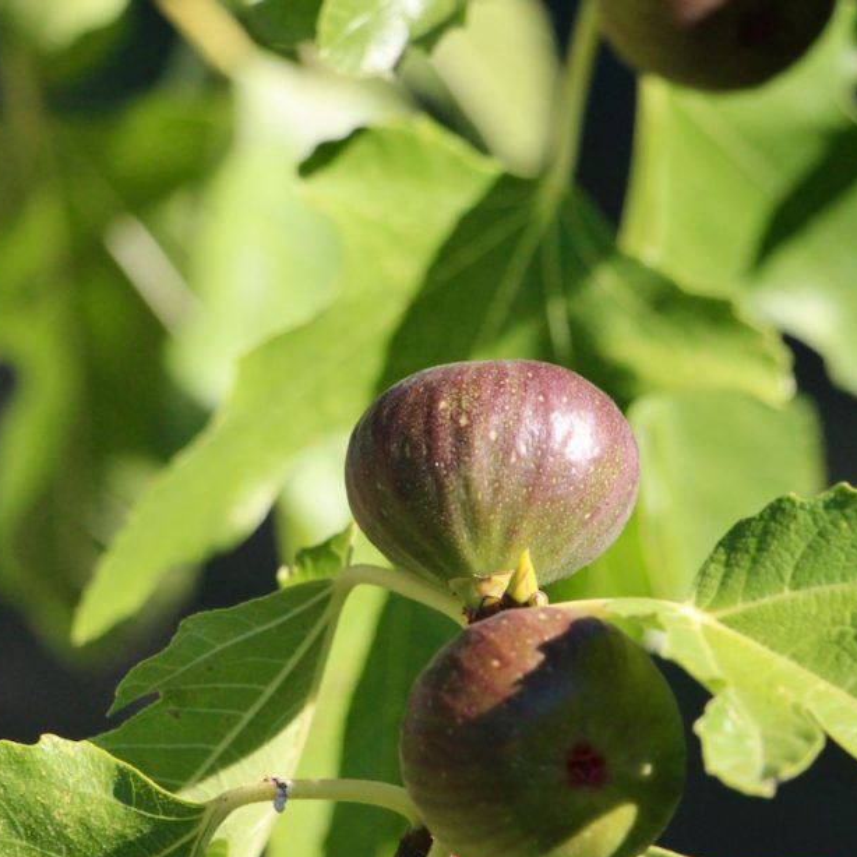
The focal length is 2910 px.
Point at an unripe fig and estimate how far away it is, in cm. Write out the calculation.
Position in the image: (492, 469)
Edges: (346, 475), (637, 466)
Apparent size = sqrt((637 - 346)^2 + (475 - 466)^2) = 291 px
Real size: about 4.7 cm
Depth = focal length * real size / apparent size = 2910 * 4.7 / 291 = 47.0 cm
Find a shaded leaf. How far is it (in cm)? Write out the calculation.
Position in the image: (296, 364)
Edges: (90, 639), (450, 141)
Apparent size = sqrt((450 - 90)^2 + (639 - 141)^2) = 614 px
Real size: about 12.5 cm
Depth = focal length * real size / apparent size = 2910 * 12.5 / 614 = 59.2 cm
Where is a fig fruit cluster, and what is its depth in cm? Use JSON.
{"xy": [521, 669], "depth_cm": 44.2}
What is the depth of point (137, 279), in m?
0.793
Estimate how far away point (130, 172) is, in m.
0.782
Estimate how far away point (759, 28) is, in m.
0.565
